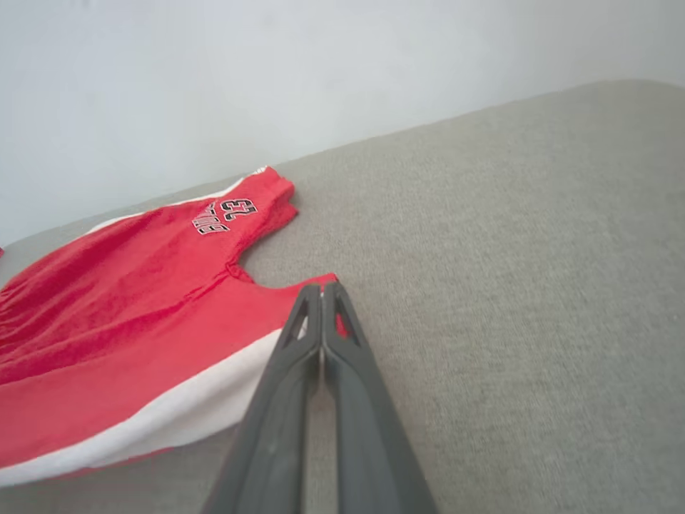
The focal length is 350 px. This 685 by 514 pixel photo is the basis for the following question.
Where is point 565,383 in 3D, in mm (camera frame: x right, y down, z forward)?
(114, 64, 173)

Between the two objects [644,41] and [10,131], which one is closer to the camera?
[644,41]

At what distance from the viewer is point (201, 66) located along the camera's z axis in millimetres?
548

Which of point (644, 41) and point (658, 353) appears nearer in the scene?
point (658, 353)

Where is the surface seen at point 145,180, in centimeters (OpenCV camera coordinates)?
(-37.2, -14.4, 66.4)

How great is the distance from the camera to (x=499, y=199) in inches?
11.19

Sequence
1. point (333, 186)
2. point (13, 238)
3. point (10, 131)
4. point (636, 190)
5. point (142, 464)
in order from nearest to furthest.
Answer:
point (142, 464) < point (636, 190) < point (333, 186) < point (10, 131) < point (13, 238)

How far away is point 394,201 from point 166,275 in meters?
0.21

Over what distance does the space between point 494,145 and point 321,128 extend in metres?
0.33

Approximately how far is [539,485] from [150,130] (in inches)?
27.57

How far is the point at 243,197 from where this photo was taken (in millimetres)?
359

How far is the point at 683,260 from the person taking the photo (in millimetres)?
205

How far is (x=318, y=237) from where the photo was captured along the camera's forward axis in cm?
30.4

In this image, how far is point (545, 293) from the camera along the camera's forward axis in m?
0.21

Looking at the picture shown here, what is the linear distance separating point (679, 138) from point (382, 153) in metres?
0.26

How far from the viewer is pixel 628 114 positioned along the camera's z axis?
344 mm

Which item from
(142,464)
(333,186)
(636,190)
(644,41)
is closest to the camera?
(142,464)

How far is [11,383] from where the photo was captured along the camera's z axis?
224 millimetres

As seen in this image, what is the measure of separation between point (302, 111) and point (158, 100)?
9.31 inches

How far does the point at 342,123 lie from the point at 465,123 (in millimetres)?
238

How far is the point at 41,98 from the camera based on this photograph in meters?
0.58

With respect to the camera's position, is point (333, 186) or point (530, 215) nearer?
point (530, 215)

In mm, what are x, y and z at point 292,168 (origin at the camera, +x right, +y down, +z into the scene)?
(-60, -108, 437)
